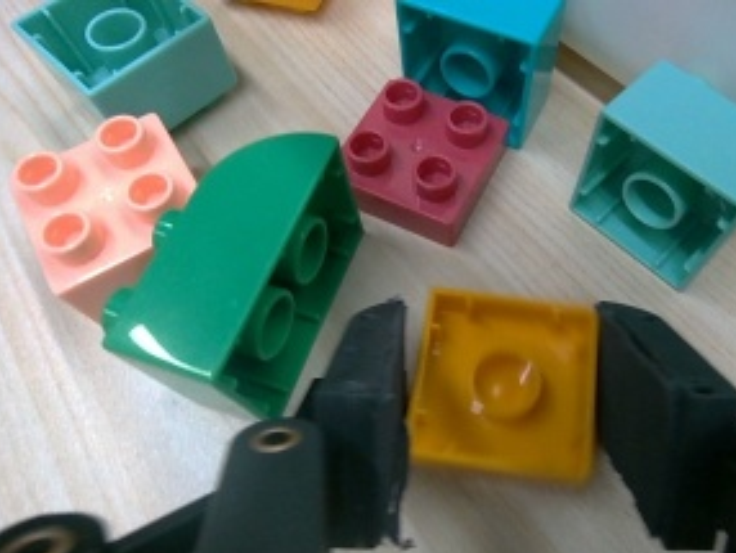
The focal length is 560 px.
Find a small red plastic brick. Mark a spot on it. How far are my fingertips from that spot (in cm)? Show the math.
Where the fingertips would meet: at (496, 340), depth ~ 11.2 cm
Small red plastic brick: at (423, 147), depth ~ 12.5 cm
Ahead = object depth - fingertip depth = 12.5 - 11.2 = 1.3 cm
Right of the fingertips ~ -1.5 cm
Down from the fingertips ~ -4.2 cm
Total distance = sqrt(ahead**2 + right**2 + down**2) = sqrt(1.3**2 + (-1.5)**2 + (-4.2)**2) = 4.6 cm
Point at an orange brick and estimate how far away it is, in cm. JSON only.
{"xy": [93, 191], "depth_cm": 10.9}
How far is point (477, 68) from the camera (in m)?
0.126
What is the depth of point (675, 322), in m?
0.118
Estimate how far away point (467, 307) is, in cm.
8.8
